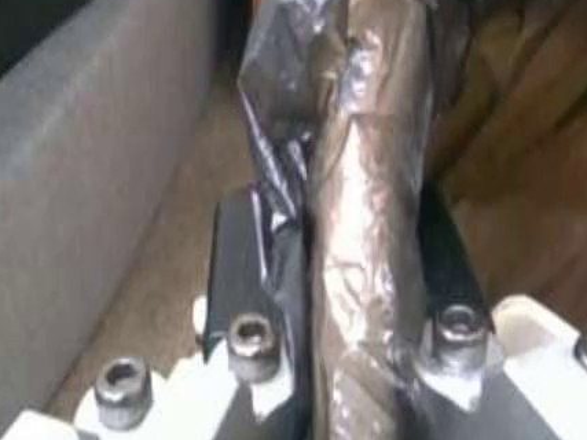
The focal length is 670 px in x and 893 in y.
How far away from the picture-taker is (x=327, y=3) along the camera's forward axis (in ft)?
0.375

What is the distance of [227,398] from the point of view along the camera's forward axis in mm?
90

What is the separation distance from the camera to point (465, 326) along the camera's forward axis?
4.06 inches

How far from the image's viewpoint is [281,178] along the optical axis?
121 millimetres

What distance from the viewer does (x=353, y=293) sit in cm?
10.2

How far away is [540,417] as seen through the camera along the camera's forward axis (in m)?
0.083

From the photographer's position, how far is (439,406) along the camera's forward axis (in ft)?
0.328

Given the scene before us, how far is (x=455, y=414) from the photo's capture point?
98mm
